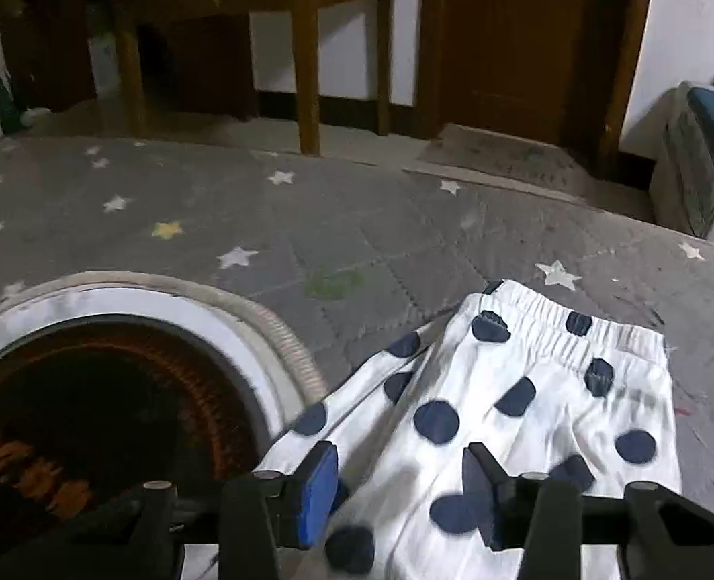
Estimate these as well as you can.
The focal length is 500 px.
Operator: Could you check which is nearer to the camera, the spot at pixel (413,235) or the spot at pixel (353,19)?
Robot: the spot at pixel (413,235)
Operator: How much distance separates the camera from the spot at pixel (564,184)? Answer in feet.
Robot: 5.9ft
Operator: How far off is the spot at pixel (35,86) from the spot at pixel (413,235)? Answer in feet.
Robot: 12.5ft
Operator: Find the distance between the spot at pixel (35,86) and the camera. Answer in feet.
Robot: 9.5ft
